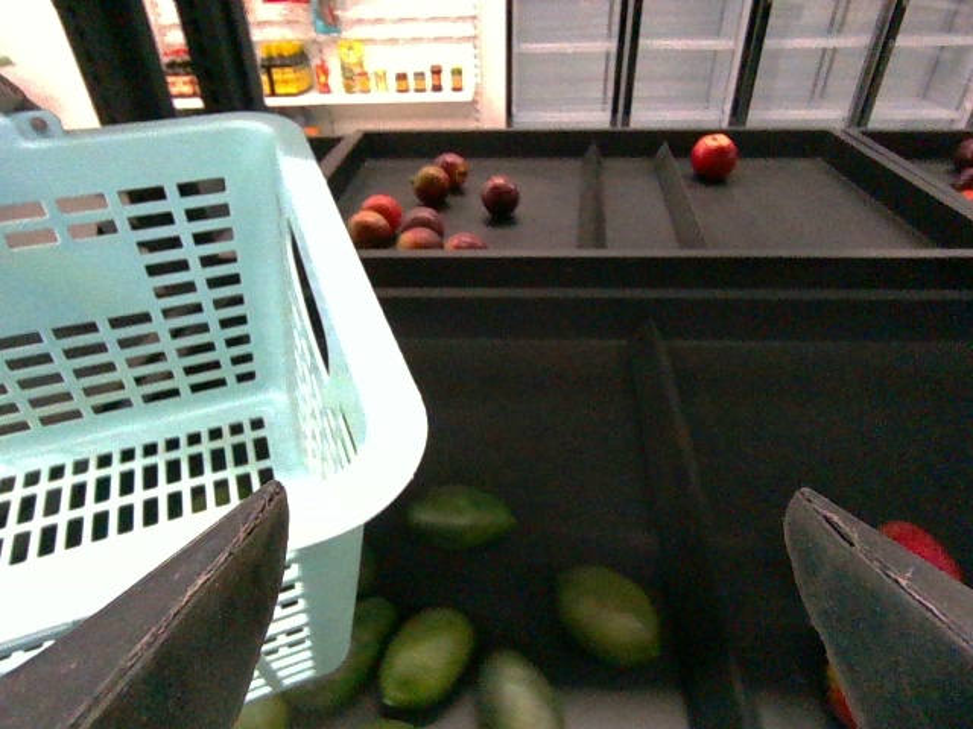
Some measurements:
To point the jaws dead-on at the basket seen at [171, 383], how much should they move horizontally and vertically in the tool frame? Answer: left: 21.9 cm; down: 13.8 cm
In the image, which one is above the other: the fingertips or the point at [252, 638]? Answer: the fingertips
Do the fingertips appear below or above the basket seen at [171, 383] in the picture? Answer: below
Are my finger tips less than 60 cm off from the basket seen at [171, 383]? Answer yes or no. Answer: yes
